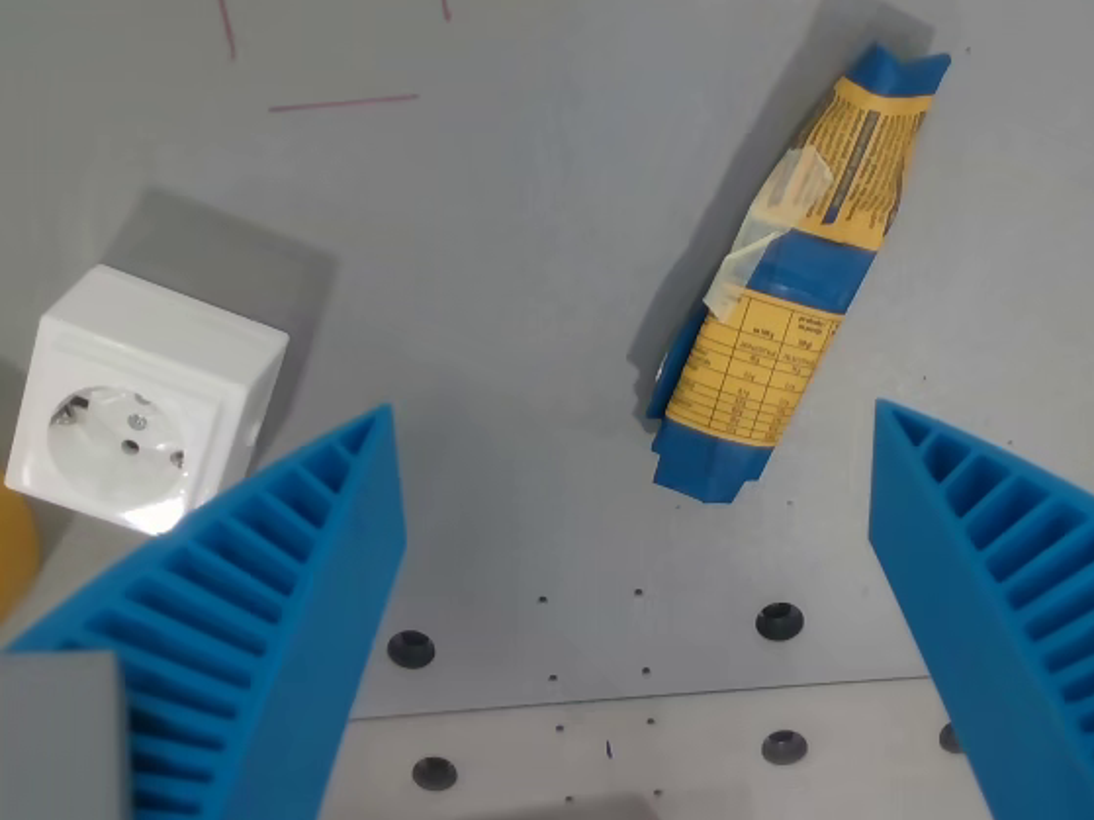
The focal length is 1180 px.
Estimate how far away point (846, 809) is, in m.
0.487
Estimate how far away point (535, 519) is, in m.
0.427
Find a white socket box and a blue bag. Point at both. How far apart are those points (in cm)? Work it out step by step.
White socket box: pixel (139, 400), depth ≈ 36.6 cm
Blue bag: pixel (799, 274), depth ≈ 36.2 cm
Offset in the image plane ≈ 20.5 cm
Depth offset = 36.6 - 36.2 = 0.4 cm
Distance = √(offset in the image plane² + depth offset²) = √(20.5² + 0.4²) = 20.5 cm
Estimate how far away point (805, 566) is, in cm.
43.7
